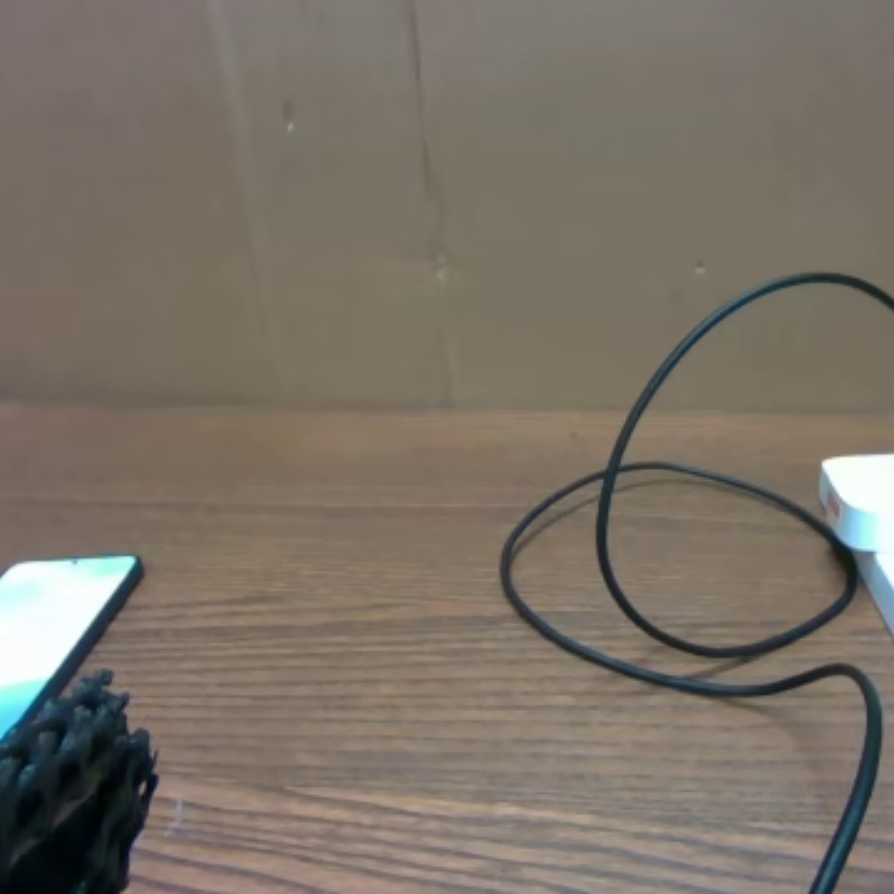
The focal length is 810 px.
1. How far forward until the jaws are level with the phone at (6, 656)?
9.0 inches
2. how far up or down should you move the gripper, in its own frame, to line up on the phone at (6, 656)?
down 7.0 inches
